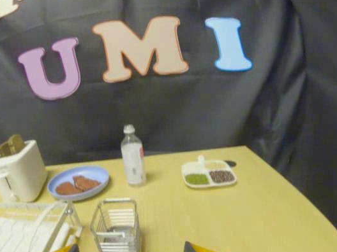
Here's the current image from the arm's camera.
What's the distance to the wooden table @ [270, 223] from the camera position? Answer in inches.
15.1

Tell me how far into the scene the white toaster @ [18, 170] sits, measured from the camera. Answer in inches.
18.4

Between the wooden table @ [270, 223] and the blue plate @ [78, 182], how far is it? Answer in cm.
55.2

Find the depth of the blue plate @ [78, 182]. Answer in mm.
576

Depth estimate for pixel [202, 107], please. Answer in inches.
34.5

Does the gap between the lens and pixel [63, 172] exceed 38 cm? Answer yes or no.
yes

